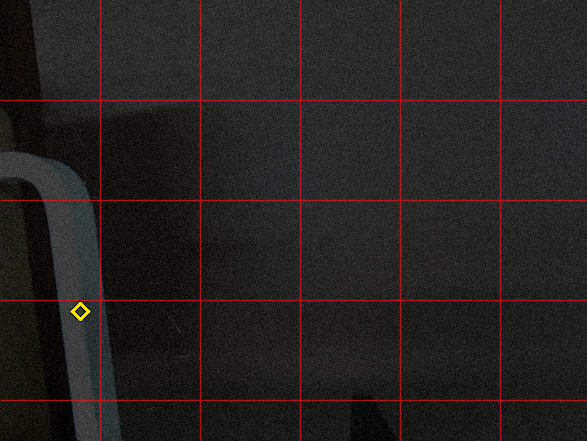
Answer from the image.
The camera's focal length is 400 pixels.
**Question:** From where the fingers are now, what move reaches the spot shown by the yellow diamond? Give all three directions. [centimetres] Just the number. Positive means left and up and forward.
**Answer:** (3.8, 5.1, -5.0)

